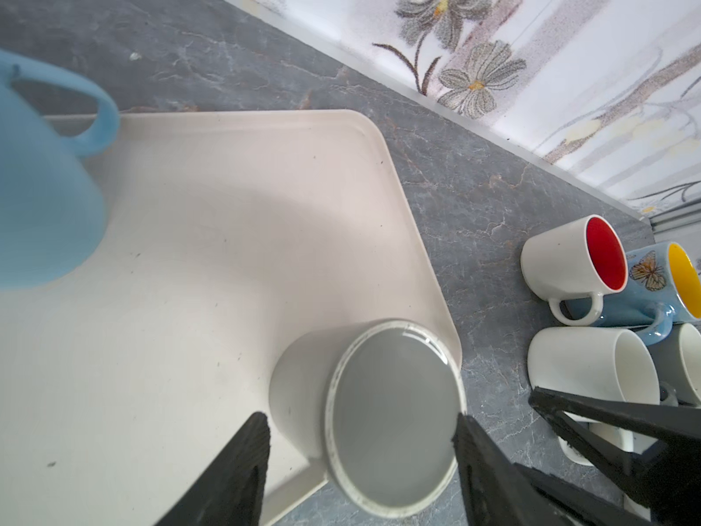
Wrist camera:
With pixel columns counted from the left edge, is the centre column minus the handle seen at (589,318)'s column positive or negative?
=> Negative
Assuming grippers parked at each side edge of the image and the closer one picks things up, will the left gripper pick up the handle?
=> No
